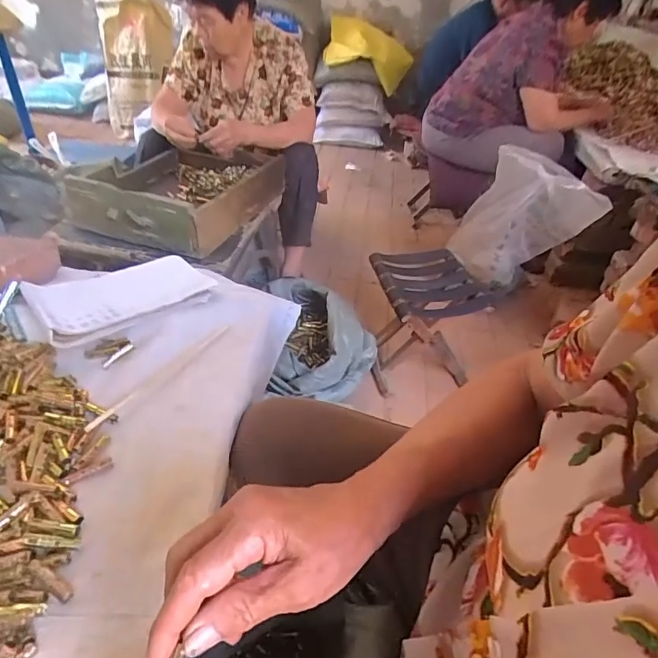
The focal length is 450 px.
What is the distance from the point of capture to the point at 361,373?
1.247 meters

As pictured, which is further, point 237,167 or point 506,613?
point 237,167

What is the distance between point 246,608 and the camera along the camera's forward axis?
0.759 feet

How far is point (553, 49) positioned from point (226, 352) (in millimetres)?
1789

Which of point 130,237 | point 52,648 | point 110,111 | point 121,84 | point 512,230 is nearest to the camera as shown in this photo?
point 52,648

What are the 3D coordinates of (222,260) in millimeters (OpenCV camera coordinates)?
(-234, -150, 976)

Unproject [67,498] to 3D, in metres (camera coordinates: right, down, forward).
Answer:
(-0.220, 0.143, 0.375)

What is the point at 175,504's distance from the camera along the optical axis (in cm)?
38.1

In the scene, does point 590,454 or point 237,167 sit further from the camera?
point 237,167

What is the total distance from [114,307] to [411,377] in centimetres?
88.4

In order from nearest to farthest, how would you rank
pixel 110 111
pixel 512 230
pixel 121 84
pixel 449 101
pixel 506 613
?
pixel 506 613 < pixel 512 230 < pixel 449 101 < pixel 121 84 < pixel 110 111

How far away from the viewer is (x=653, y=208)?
129.8cm

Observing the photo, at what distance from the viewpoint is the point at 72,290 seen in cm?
55.4

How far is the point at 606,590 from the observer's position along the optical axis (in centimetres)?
18.1

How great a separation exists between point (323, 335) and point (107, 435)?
85.8 centimetres

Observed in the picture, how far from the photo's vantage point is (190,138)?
1194mm

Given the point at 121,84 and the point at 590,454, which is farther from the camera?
the point at 121,84

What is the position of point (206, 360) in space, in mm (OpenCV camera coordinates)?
(-138, 36, 500)

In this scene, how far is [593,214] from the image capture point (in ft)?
4.074

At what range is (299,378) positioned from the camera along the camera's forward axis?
112.2 cm

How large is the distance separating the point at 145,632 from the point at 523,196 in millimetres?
1302

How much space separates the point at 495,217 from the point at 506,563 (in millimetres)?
1300

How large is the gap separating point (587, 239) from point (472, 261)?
0.453 metres
